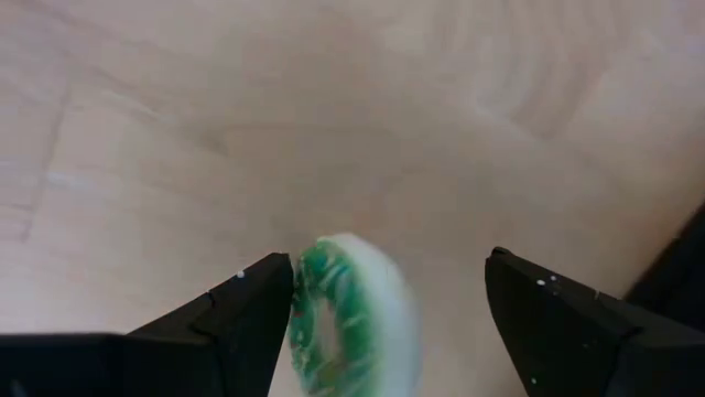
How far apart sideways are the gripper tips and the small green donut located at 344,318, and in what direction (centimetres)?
1.3 cm to the left

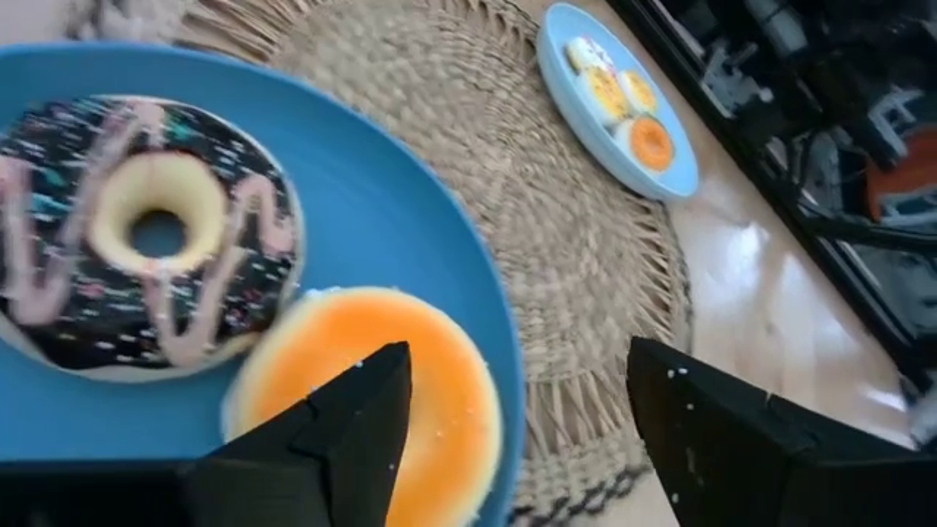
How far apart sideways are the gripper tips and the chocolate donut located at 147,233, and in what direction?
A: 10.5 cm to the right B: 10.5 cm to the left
B

